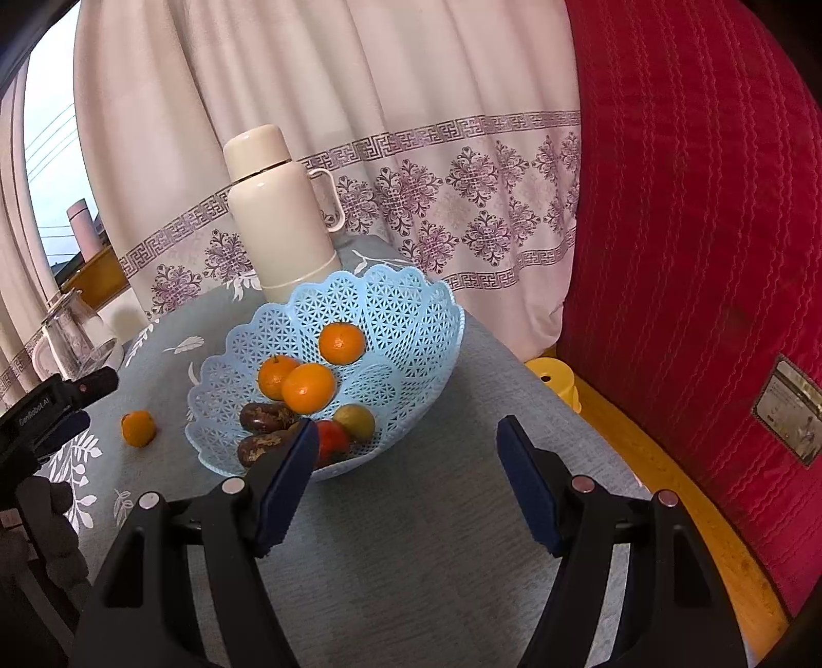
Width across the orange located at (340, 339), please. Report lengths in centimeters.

roughly 4.0 centimeters

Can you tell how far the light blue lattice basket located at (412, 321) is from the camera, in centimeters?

roughly 26.0 centimeters

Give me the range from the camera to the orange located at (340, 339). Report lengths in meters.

roughly 0.255 meters

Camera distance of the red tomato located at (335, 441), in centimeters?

roughly 17.1 centimeters

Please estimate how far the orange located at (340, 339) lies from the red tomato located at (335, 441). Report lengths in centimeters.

roughly 10.3 centimeters

